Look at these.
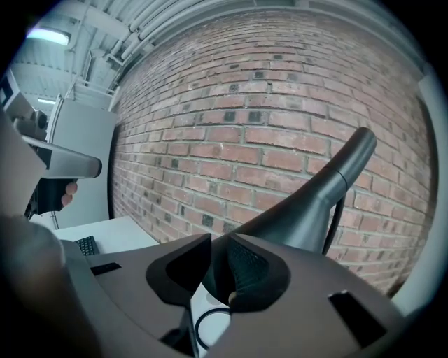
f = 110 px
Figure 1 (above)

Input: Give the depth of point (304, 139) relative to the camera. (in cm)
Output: 23.2
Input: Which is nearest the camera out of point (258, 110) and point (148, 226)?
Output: point (258, 110)
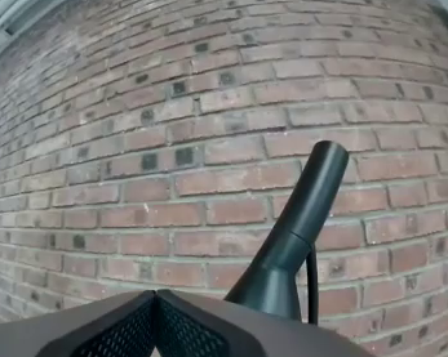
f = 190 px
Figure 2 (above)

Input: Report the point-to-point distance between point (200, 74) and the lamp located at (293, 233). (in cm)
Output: 41.0
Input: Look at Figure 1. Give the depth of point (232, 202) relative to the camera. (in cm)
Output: 30.7
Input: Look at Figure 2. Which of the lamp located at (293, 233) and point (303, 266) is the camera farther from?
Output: point (303, 266)
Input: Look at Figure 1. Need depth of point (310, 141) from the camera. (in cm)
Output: 22.7
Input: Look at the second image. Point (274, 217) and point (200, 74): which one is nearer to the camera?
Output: point (274, 217)
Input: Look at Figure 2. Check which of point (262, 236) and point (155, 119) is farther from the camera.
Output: point (155, 119)
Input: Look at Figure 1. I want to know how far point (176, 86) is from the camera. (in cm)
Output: 39.0
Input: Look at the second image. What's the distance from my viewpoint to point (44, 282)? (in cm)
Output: 33.3
